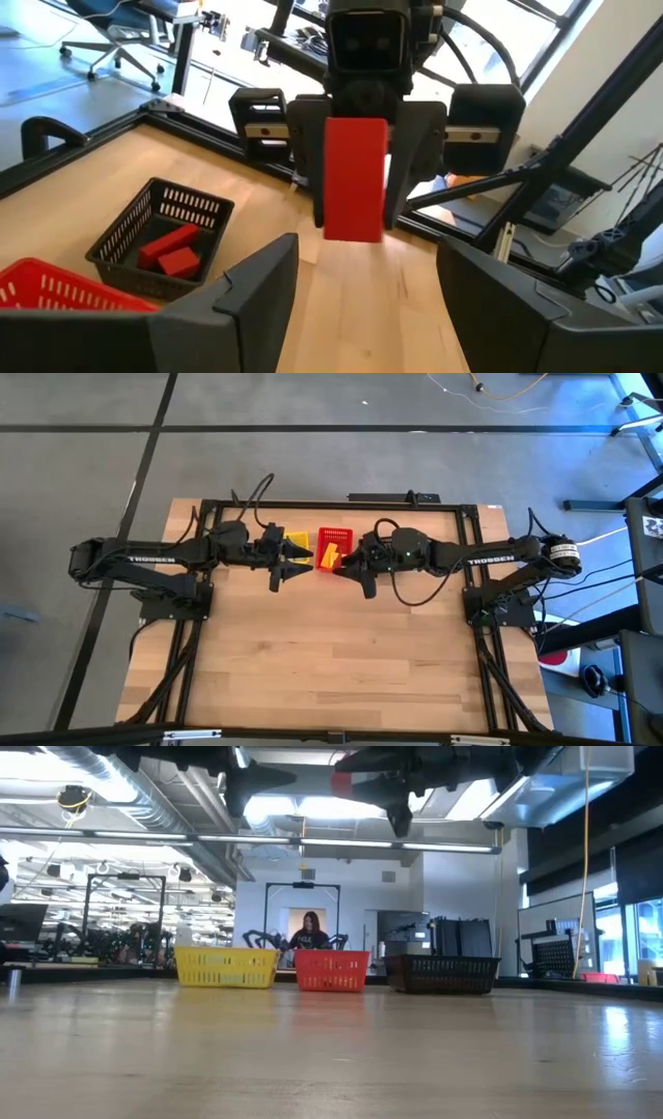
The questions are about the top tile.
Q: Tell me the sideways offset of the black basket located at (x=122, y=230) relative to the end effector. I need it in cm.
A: 25.6 cm to the left
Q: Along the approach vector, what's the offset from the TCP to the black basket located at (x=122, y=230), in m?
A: 0.248 m
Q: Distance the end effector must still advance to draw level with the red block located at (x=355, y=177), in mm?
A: 68 mm
